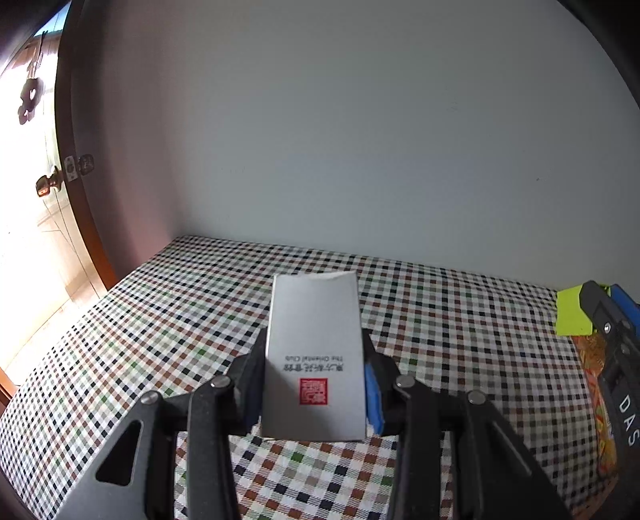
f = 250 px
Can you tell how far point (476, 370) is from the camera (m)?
0.151 meters
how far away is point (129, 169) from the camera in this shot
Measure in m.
0.387 meters
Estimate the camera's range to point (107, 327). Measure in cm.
21.2 centimeters
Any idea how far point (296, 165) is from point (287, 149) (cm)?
2.4 centimeters
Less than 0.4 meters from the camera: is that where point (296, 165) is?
Yes
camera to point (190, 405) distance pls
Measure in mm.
63 millimeters
